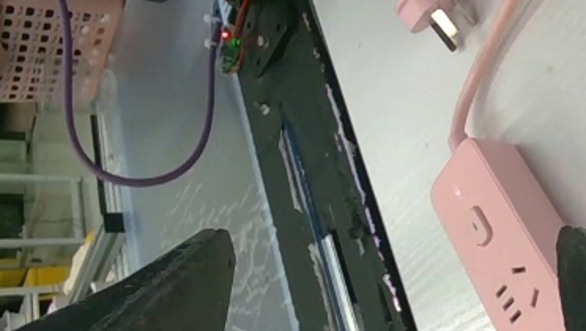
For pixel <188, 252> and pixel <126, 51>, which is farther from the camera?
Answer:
pixel <126, 51>
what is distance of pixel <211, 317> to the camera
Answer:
13.7 centimeters
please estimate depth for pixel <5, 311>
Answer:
419.5 centimeters
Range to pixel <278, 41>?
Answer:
52.6 centimeters
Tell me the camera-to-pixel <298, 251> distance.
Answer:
49.7 centimeters
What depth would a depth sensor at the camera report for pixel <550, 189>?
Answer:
29.1 centimeters
